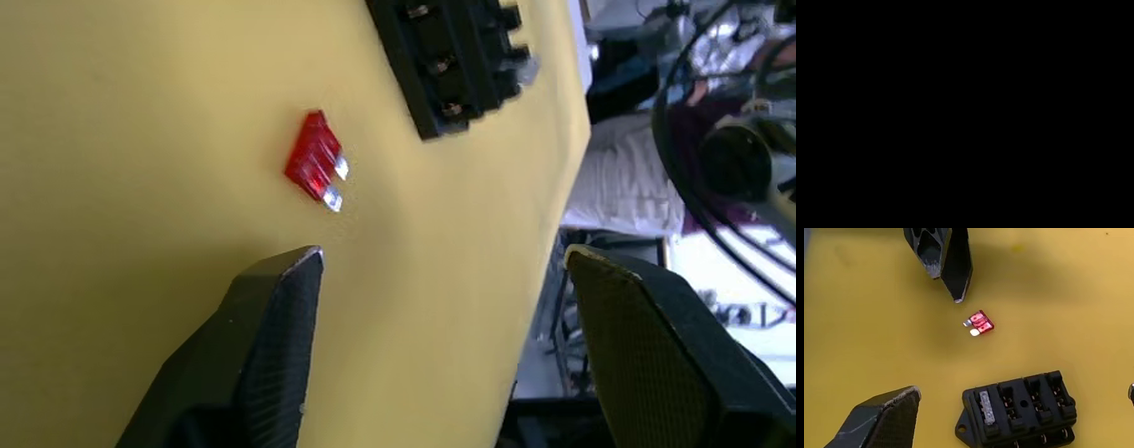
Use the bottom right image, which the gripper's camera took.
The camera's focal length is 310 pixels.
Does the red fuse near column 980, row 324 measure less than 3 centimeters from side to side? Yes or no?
yes
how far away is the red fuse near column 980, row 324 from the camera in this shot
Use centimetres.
approx. 24.0 centimeters
